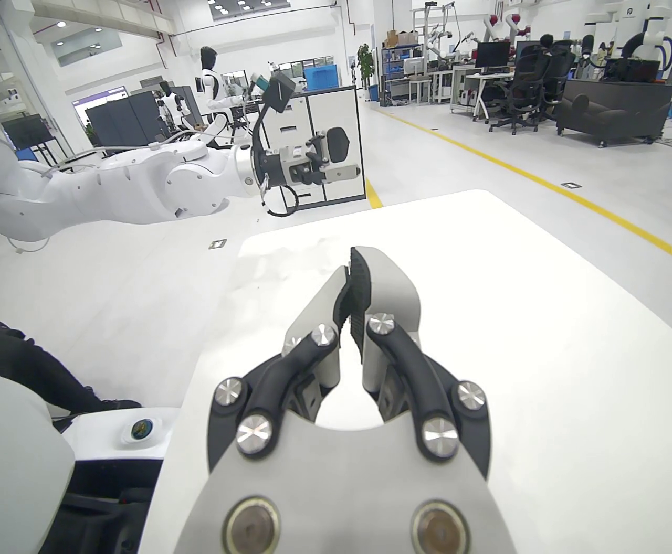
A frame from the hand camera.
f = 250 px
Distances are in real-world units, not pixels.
1. Could you work out the distance between the point at (108, 335) and the point at (418, 60)? Use a full sentence.
The point at (108, 335) and the point at (418, 60) are 6.26 m apart.
2. What's the z-distance of the point at (604, 206) from the camera? Use a full sentence.
The distance between the camera and the point at (604, 206) comes out to 1.70 m.
3. Depth check: which is nearer the camera, the point at (544, 241) or the point at (108, 335)? Use a full sentence.
Between the point at (108, 335) and the point at (544, 241), the nearer to the camera turns out to be the point at (544, 241).
4. Distance from the point at (421, 393) to the point at (566, 501)? Use a full sentence.
Measured in 3D, the distance from the point at (566, 501) to the point at (421, 393) is 0.24 m.
